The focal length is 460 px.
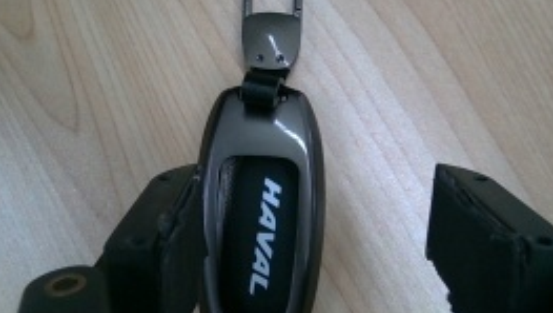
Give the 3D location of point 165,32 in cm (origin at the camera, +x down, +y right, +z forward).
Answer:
(-4.5, -4.1, 16.8)

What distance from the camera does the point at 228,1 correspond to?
0.555 ft

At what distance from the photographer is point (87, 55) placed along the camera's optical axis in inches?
6.62

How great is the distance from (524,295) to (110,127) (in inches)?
5.54

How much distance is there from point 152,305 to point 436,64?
0.134 metres

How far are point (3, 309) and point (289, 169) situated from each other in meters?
0.112

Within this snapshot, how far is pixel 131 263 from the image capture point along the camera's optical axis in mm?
68

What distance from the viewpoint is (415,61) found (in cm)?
16.5

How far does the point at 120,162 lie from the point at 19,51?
5.7cm

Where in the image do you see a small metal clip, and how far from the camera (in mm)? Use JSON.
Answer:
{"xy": [272, 15], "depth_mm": 159}

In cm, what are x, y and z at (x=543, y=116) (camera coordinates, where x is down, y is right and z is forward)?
(-1.4, 9.4, 16.1)

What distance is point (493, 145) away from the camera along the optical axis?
0.160m

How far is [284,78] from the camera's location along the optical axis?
15.7cm

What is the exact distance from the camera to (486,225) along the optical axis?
0.245 feet

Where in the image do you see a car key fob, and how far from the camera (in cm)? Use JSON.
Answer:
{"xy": [259, 225], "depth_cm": 14.7}

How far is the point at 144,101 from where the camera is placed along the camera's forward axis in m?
0.165
